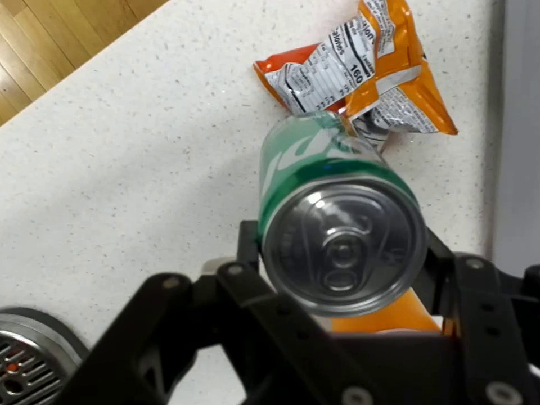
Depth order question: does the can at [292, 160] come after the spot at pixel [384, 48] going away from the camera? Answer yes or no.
no
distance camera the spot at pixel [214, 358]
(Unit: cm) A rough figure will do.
Roughly 41 centimetres.
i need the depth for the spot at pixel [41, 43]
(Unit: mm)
Roughly 1147 millimetres from the viewpoint.
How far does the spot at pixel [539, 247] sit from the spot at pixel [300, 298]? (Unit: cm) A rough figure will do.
It comes to 30 centimetres.
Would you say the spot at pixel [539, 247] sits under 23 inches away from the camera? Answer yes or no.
yes
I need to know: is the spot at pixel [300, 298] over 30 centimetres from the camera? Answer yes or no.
no
